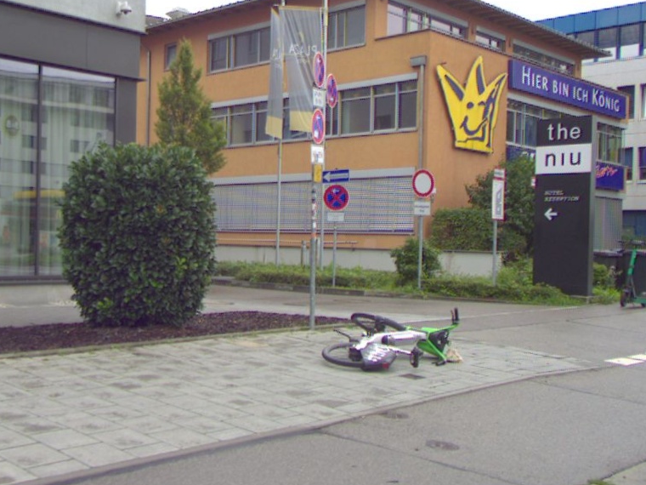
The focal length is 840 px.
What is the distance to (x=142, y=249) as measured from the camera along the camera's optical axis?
32.1 ft

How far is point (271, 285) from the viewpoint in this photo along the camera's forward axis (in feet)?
67.6

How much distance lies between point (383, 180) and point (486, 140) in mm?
4126

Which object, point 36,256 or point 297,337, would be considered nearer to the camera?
point 297,337

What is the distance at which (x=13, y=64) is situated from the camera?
13817mm

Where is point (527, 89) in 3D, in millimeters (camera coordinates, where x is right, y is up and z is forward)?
(7448, 5548, 34590)

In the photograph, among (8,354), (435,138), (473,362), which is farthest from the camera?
(435,138)

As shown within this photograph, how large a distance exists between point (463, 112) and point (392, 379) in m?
23.7

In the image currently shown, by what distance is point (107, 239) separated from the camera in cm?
983

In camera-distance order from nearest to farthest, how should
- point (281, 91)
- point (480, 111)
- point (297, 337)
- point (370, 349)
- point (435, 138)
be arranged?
1. point (370, 349)
2. point (297, 337)
3. point (281, 91)
4. point (435, 138)
5. point (480, 111)

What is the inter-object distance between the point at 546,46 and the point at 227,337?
34.4 metres

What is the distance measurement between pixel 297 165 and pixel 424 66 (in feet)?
19.7

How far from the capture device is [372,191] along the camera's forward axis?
3064 cm

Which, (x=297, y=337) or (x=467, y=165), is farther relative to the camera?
(x=467, y=165)

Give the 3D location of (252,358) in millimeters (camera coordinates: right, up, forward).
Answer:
(-704, -1104, 8417)

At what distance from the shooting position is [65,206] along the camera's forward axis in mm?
10003

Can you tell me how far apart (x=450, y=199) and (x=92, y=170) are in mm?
21532

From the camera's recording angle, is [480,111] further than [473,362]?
Yes

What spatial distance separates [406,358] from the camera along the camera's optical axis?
8.99m

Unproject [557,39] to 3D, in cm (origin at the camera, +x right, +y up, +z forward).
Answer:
(1021, 882, 4162)

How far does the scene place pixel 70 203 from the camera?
10039 millimetres

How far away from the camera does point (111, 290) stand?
9899mm

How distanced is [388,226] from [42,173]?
17813 mm
